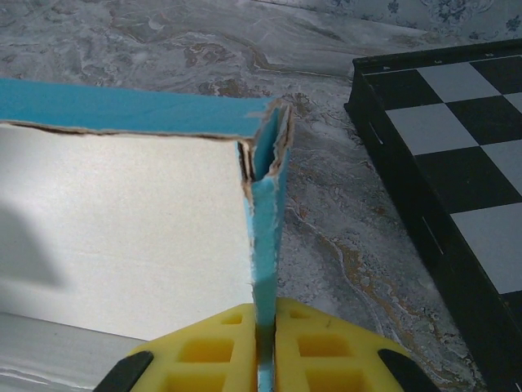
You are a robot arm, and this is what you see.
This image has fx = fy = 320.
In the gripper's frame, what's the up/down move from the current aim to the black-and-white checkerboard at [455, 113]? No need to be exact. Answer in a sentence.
The TCP, moving up or down in the tool frame to center on the black-and-white checkerboard at [455, 113], needs to go 3 cm up.
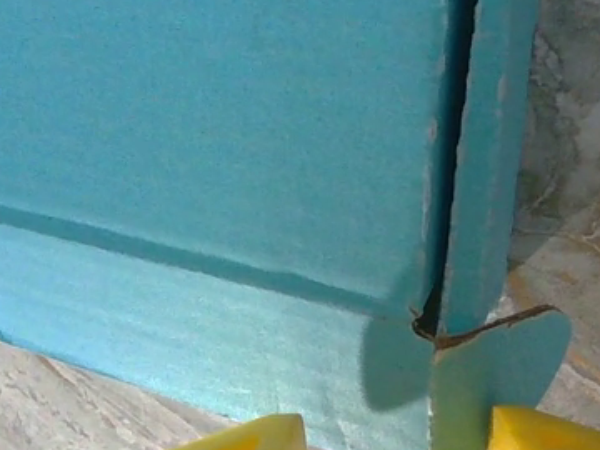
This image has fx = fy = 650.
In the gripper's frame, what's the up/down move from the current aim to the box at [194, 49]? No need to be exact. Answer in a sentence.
The TCP, moving up or down in the tool frame to center on the box, needs to go 5 cm up.
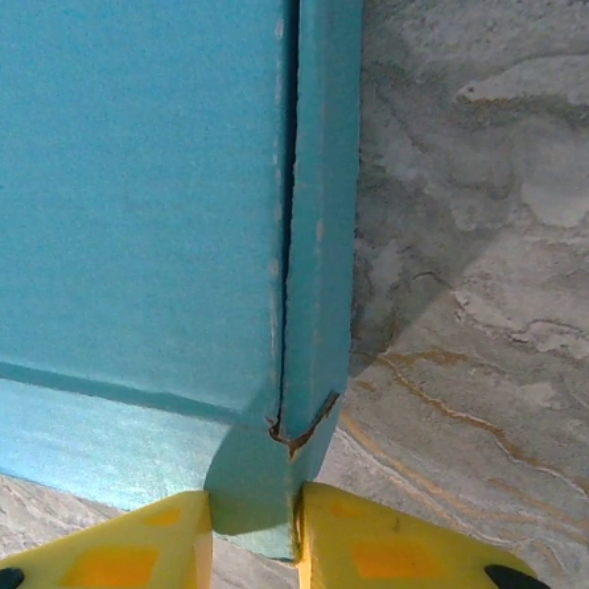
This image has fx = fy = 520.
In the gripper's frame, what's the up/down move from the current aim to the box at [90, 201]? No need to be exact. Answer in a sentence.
The TCP, moving up or down in the tool frame to center on the box, needs to go 5 cm up.
